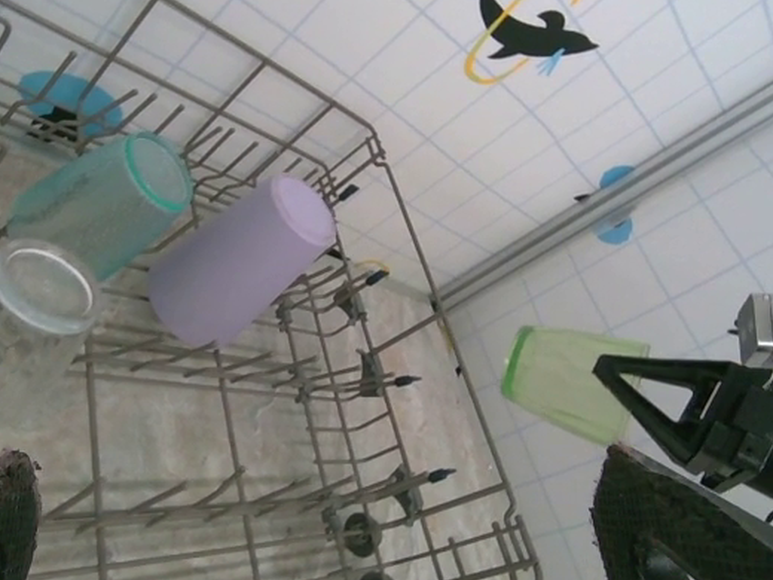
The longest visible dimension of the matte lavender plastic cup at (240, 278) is 147 mm.
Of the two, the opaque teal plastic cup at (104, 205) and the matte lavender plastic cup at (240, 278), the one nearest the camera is the opaque teal plastic cup.
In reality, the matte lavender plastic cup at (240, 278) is 73 mm wide.
